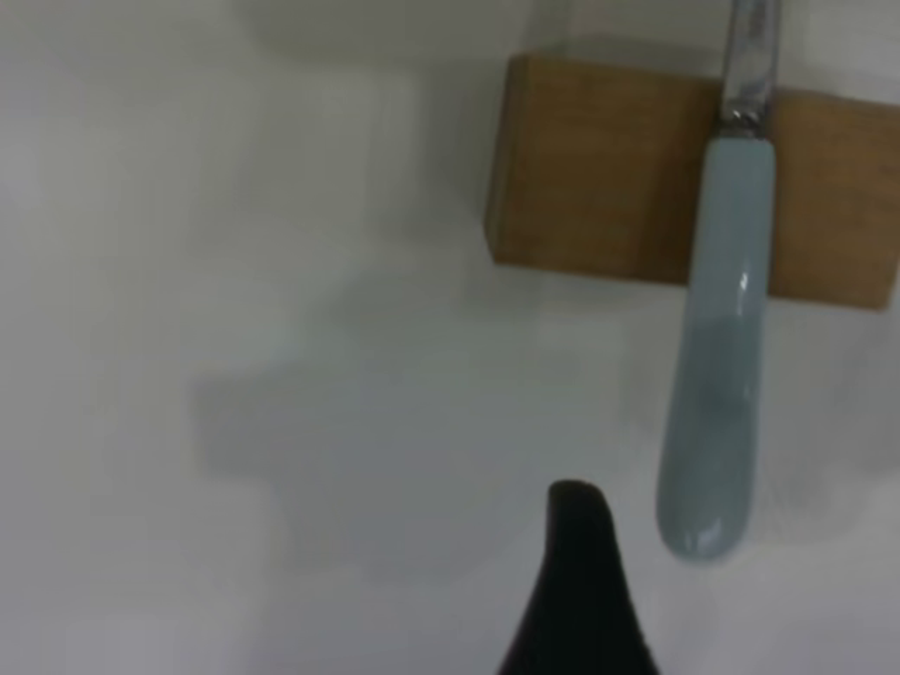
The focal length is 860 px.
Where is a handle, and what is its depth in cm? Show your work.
Location: (717, 521)
Edge pixels: (697, 558), (744, 140)
Span in pixels = sqrt((744 - 697)^2 + (558 - 140)^2) = 421 px
Physical span ≈ 6.3 cm
Distance = focal length * physical span / span in pixels = 860 * 6.3 / 421 = 12.9 cm
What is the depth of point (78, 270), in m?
0.162
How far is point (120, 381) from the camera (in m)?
0.169
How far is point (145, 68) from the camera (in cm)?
15.3
